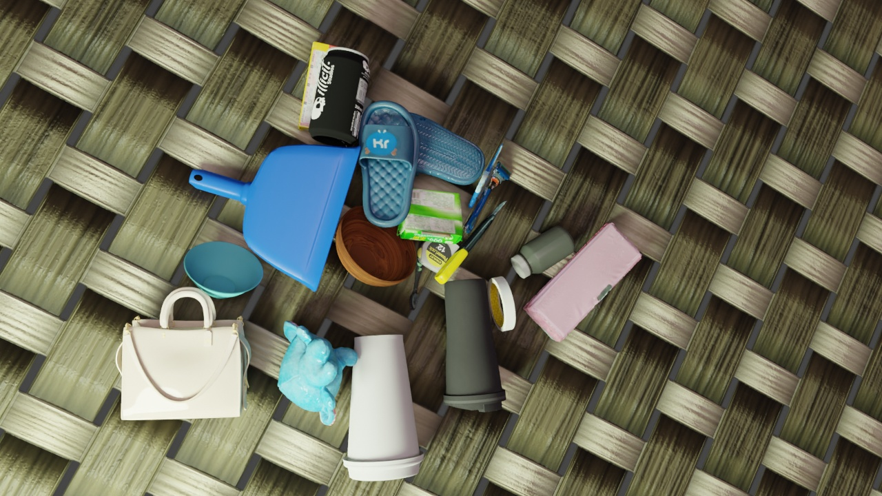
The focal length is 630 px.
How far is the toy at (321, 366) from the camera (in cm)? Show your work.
Opposite edges: (351, 348), (323, 424)
Physical size across the line of sight: about 12.9 cm
Size in pixels = sqrt((351 - 323)^2 + (424 - 348)^2) = 81 px
Distance = focal length * physical size / size in pixels = 630 * 12.9 / 81 = 100.3 cm
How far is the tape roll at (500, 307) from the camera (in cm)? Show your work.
Opposite edges: (496, 276), (507, 331)
Physical size across the line of sight: about 9.7 cm
Size in pixels = sqrt((507 - 496)^2 + (331 - 276)^2) = 56 px
Distance = focal length * physical size / size in pixels = 630 * 9.7 / 56 = 109.1 cm
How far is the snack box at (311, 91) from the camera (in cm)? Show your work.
Opposite edges: (323, 42), (299, 128)
Physical size across the line of sight: about 15.4 cm
Size in pixels = sqrt((323 - 299)^2 + (128 - 42)^2) = 89 px
Distance = focal length * physical size / size in pixels = 630 * 15.4 / 89 = 109.0 cm
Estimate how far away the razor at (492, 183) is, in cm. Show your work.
Opposite edges: (505, 167), (464, 232)
Physical size across the line of sight: about 13.7 cm
Size in pixels = sqrt((505 - 464)^2 + (232 - 167)^2) = 77 px
Distance = focal length * physical size / size in pixels = 630 * 13.7 / 77 = 112.1 cm
